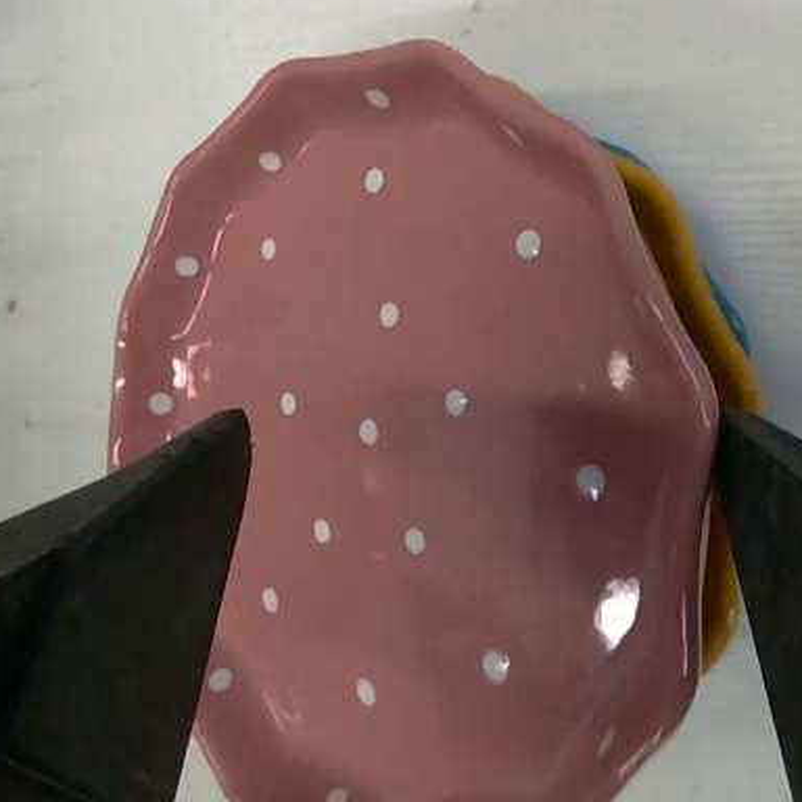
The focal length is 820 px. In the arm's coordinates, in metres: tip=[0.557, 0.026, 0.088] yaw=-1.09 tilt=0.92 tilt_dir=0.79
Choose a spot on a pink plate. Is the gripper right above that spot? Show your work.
Pink plate: pixel (416, 406)
Spot straight below the gripper: (519, 420)
Offset right in the image ≈ -0.026 m
Offset up in the image ≈ 0.002 m
Image right, in the arm's axes = (cos(yaw), sin(yaw)) = (cos(-1.09), sin(-1.09)) = (0.462, -0.887)
Image up, in the arm's axes = (-sin(yaw), cos(yaw)) = (0.887, 0.462)
Move = offset right × image right + offset up × image up = -0.026 × (0.462, -0.887) + 0.002 × (0.887, 0.462) = (-0.010, 0.024) m
Target = tip + move = (0.557, 0.026) + (-0.010, 0.024) = (0.547, 0.050) m
Length of the move = √((-0.010)² + 0.024²) = 0.026 m
Lined up (within 0.02 m)? 0.026 ≥ 0.02, so no
